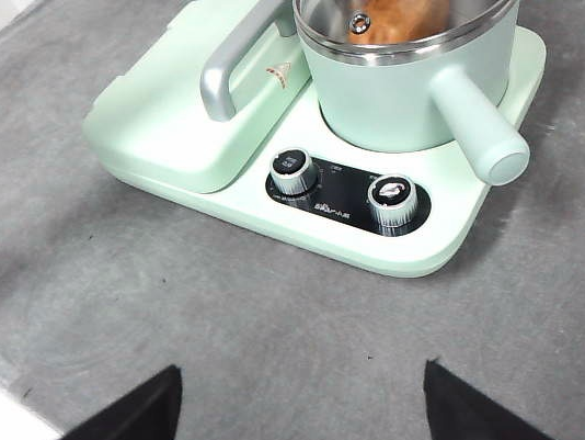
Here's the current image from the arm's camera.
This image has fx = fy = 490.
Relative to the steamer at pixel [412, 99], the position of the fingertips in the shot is lower.
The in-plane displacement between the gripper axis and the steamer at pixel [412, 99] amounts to 7.4 cm to the right and 5.4 cm up.
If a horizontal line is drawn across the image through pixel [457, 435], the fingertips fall above it.
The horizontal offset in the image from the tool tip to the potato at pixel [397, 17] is 6.6 cm to the right.
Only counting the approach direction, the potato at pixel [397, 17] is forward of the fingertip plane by 27.1 cm.
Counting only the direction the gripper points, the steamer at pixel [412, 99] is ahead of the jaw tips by 24.2 cm.
